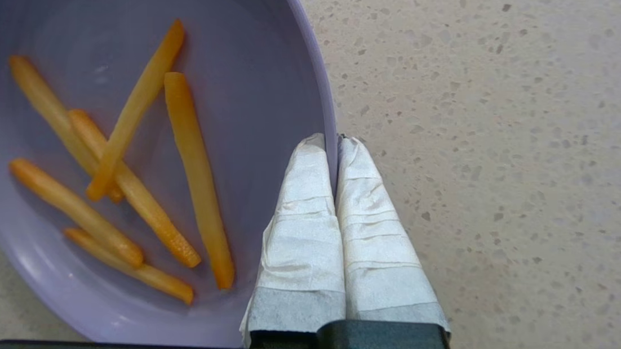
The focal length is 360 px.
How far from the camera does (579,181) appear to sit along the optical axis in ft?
0.523

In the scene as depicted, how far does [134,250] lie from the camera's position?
183 millimetres

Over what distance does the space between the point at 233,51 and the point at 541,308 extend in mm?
177

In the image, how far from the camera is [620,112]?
157 mm

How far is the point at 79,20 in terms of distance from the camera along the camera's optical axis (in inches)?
6.75

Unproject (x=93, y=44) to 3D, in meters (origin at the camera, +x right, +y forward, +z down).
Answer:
(-0.108, 0.174, -0.065)

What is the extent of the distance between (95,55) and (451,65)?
0.171m

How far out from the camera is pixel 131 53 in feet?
0.560

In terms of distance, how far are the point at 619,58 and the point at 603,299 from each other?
10.3 centimetres

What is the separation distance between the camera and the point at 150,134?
17.6 centimetres

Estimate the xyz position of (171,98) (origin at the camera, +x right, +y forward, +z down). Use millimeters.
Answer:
(-64, 163, -35)

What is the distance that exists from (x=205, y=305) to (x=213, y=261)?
0.027 meters

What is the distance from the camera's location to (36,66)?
0.181 m

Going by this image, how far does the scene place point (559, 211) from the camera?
6.33 inches

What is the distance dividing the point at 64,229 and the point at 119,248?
0.037 meters

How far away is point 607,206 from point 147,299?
0.722 feet

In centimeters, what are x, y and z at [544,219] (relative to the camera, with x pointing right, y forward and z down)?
(10.1, 16.2, 2.0)

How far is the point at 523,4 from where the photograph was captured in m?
0.158
